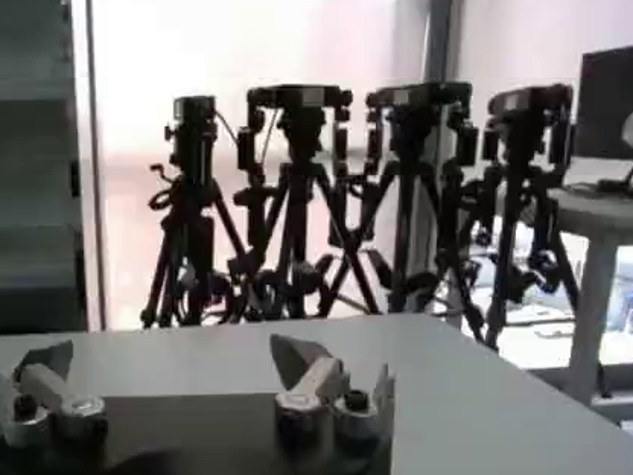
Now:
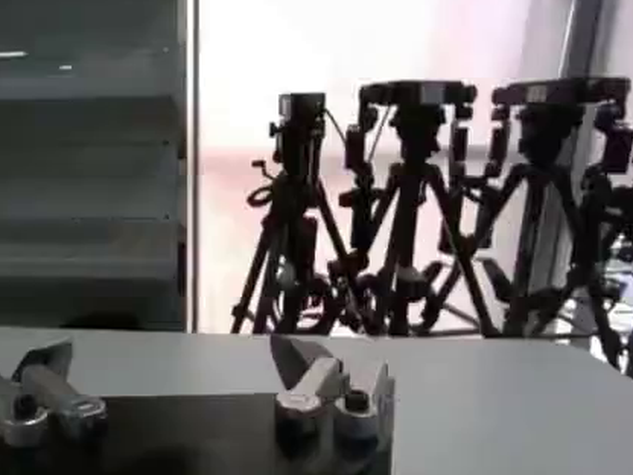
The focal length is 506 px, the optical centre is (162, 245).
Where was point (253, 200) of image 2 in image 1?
[154, 203]
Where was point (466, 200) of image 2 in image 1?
[349, 196]
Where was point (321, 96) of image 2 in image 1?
[211, 99]
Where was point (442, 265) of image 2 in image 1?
[332, 258]
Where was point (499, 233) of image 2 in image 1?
[379, 225]
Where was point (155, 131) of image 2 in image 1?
[53, 137]
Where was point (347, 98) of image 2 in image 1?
[237, 101]
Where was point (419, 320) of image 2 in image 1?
[315, 311]
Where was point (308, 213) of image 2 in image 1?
[203, 213]
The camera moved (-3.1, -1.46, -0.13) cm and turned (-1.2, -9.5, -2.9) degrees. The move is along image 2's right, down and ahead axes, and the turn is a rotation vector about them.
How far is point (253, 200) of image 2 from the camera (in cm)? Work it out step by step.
Same point in image 1: (154, 203)
Lens distortion: small
With the camera's turn undone = (154, 203) rotated by (1.2, 9.5, 2.9) degrees = (241, 194)
Disparity in x = 241 − 253 = -12 px
Pixels from centre = 241 − 162 = 79 px
Depth = (focal length × move right − pixels from centre × move ahead) / disparity = (506 × (-3.1) − 79 × (-0.13)) / (-12) = (-1568.6 − (-10.27)) / (-12) = -1558.33 / (-12) = 129.9 cm
